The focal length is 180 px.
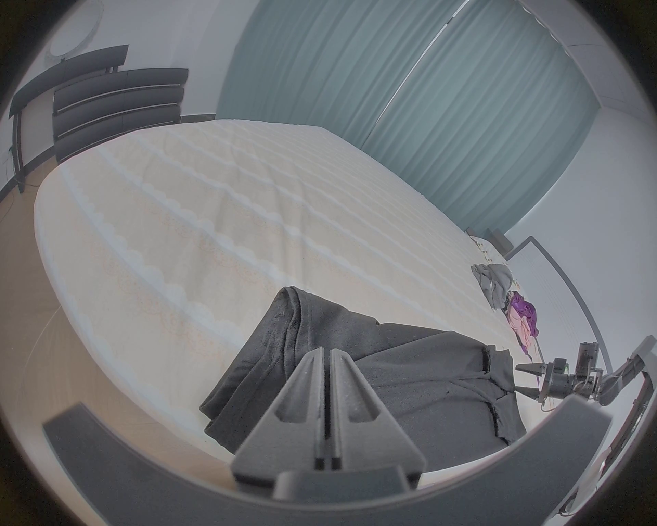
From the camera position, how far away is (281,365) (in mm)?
120

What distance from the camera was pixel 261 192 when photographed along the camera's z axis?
258mm

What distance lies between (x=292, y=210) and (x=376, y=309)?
19.1 centimetres

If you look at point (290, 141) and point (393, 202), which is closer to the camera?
point (290, 141)

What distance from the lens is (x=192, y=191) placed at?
191mm

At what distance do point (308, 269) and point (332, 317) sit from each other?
68 mm

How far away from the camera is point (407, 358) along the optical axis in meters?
0.18

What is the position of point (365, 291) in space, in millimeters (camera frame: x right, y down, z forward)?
(50, 38, 234)

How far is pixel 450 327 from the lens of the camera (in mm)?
283

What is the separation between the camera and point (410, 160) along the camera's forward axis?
4.300ft

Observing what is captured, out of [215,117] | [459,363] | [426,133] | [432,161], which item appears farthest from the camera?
[215,117]

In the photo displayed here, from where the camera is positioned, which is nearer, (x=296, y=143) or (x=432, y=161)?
(x=296, y=143)

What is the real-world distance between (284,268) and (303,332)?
0.08 m

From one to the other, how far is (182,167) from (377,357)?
0.37 m

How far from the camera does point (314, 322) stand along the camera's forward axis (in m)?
0.15

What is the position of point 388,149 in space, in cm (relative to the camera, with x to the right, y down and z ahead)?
(51.3, -96.2, 130.5)

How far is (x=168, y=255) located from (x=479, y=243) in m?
1.74

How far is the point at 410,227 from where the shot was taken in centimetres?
49.4

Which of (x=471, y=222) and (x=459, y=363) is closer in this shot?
(x=459, y=363)

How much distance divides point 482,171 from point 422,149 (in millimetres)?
600

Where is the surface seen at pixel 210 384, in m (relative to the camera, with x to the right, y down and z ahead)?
(-0.086, 0.088, 0.099)

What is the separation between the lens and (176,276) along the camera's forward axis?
12.8 centimetres

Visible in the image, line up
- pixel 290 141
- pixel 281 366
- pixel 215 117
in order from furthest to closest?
pixel 215 117, pixel 290 141, pixel 281 366
